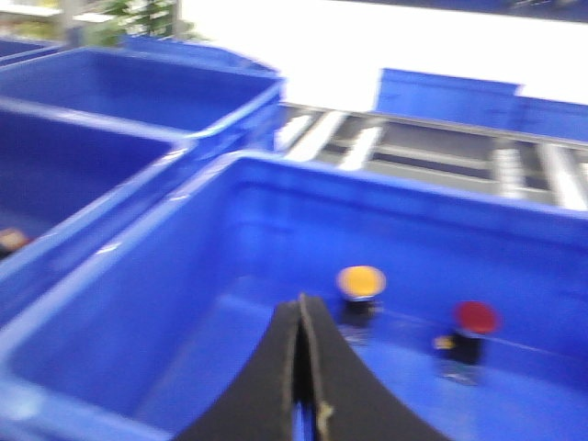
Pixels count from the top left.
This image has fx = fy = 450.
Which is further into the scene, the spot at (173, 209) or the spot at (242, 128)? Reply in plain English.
Of the spot at (173, 209) and the spot at (242, 128), the one farther from the camera is the spot at (242, 128).
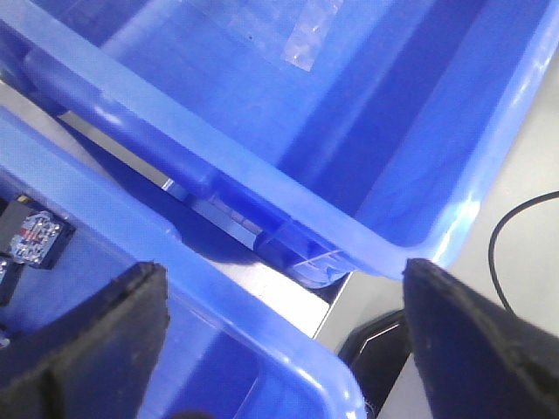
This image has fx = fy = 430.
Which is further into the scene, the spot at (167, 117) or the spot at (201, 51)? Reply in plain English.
Of the spot at (167, 117) and the spot at (201, 51), the one farther from the camera is the spot at (201, 51).
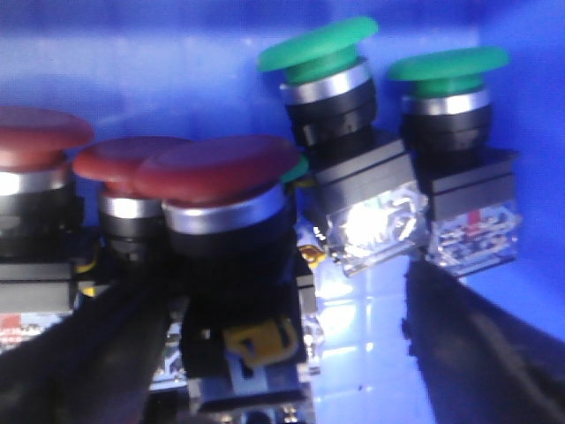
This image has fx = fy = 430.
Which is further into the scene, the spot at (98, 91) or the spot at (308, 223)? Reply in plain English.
Of the spot at (98, 91) and the spot at (308, 223), the one farther from the camera is the spot at (308, 223).
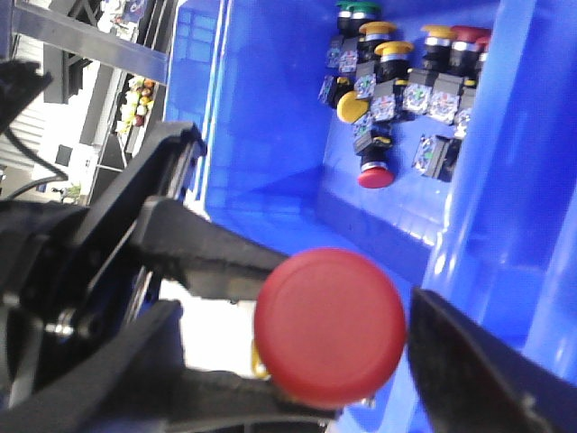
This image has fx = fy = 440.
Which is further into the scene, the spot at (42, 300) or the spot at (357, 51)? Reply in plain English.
Of the spot at (42, 300) and the spot at (357, 51), the one farther from the camera is the spot at (357, 51).
